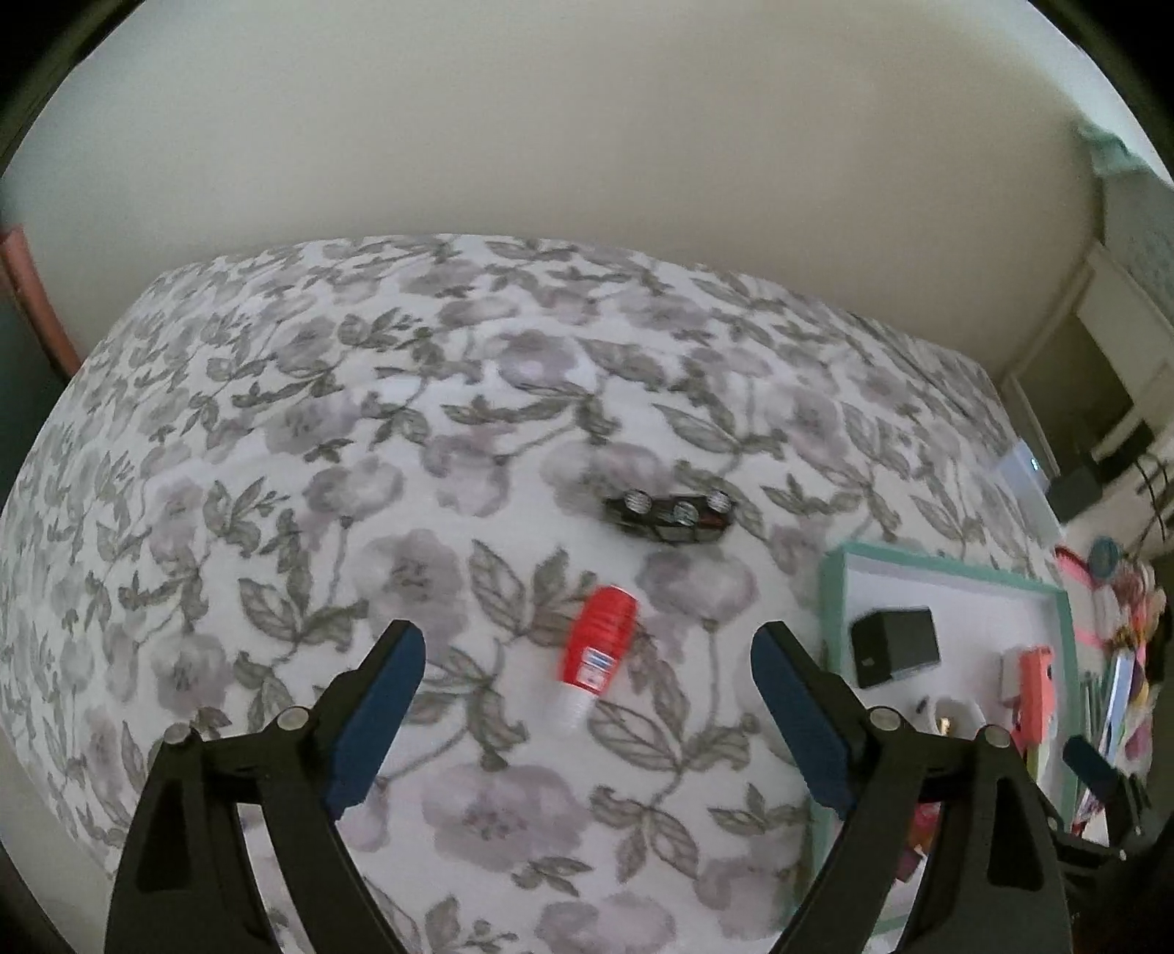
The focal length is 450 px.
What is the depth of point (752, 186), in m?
0.36
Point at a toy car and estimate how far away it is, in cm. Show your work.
Location: (698, 518)
Opposite edges: (605, 516), (731, 517)
Span in pixels = sqrt((731 - 605)^2 + (517 - 516)^2) = 126 px
Actual span: about 6.8 cm
Depth = focal length * actual span / span in pixels = 450 * 6.8 / 126 = 24.3 cm
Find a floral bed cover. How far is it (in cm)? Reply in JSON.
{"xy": [312, 445], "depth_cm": 26.9}
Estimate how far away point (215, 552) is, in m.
0.22
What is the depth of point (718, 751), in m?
0.20
